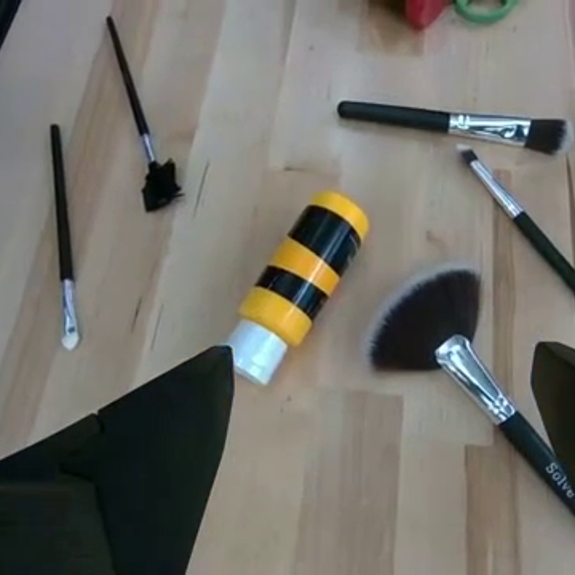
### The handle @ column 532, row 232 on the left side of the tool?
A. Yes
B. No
B

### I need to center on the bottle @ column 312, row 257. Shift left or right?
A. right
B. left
B

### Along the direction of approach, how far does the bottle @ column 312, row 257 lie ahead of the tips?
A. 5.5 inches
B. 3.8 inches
A

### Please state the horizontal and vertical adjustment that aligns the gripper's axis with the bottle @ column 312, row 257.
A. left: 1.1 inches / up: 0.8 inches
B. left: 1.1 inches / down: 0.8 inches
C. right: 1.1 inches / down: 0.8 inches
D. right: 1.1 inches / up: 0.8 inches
B

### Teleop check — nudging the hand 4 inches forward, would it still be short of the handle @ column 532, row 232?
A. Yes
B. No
A

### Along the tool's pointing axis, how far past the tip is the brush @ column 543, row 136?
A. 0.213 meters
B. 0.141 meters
A

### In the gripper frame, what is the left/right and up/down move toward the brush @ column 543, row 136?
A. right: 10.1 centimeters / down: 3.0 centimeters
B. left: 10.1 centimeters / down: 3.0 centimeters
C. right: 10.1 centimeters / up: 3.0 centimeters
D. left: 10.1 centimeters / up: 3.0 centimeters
C

